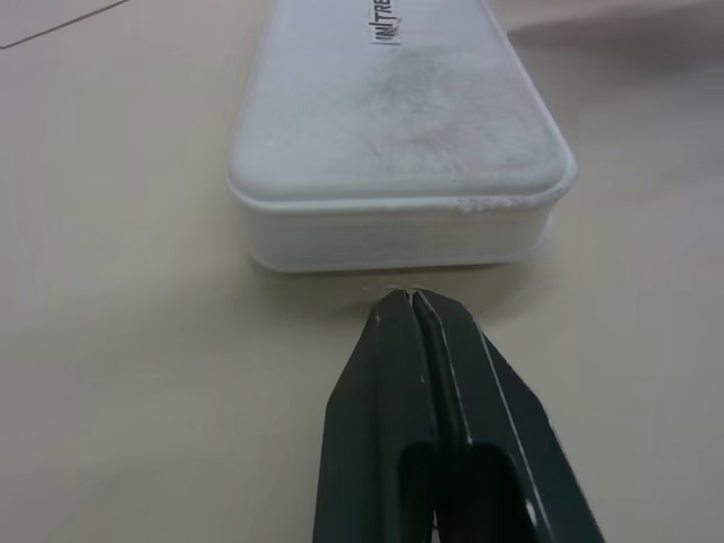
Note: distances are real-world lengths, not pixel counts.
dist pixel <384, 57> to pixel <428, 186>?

1.9 inches

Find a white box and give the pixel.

<397, 123>

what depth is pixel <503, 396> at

2.4 inches

